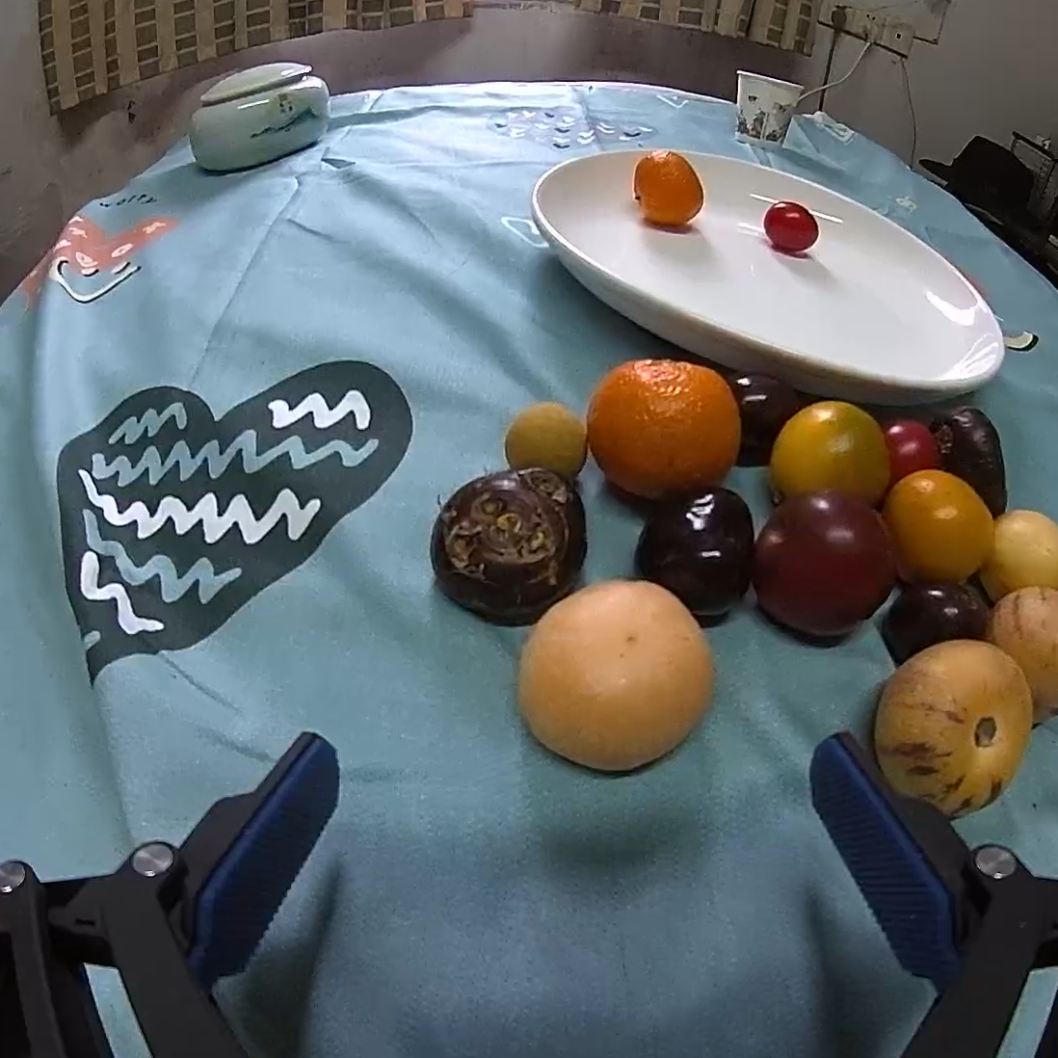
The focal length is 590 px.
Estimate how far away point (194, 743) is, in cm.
12.0
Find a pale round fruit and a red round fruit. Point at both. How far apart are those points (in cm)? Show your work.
Pale round fruit: at (618, 658), depth ≈ 12.2 cm
Red round fruit: at (826, 550), depth ≈ 14.1 cm
Difference across the image ≈ 6.0 cm
Depth difference = 14.1 − 12.2 = 1.9 cm
Straight-line distance = √(difference across the image² + depth difference²) = √(6.0² + 1.9²) = 6.3 cm
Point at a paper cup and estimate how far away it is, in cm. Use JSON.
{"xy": [767, 102], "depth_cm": 44.3}
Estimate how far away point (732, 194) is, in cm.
32.6
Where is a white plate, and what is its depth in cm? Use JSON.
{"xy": [869, 315], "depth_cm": 26.9}
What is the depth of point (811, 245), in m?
0.29
